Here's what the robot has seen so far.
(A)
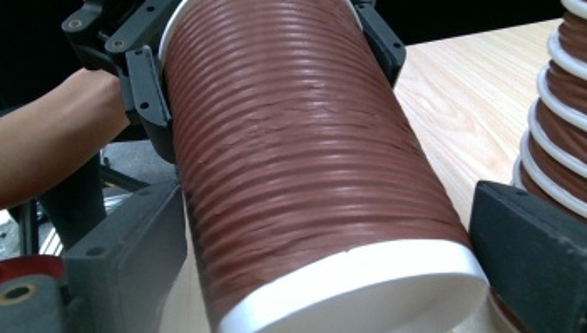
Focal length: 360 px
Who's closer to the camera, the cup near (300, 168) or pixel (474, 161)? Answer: cup near (300, 168)
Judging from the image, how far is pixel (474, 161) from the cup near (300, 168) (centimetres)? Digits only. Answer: 24.7
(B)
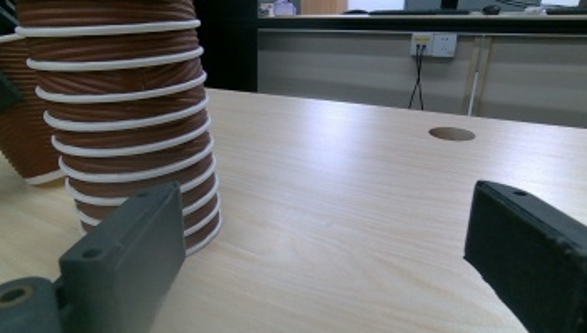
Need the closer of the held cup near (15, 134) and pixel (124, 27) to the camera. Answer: pixel (124, 27)
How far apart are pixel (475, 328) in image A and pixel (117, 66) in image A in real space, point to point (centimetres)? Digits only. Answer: 19.9
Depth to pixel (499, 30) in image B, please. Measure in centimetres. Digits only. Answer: 125.6
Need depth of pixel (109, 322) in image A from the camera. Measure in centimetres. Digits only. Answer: 6.5
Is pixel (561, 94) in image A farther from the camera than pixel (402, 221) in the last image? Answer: No.
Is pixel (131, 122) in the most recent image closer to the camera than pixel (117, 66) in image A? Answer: No.
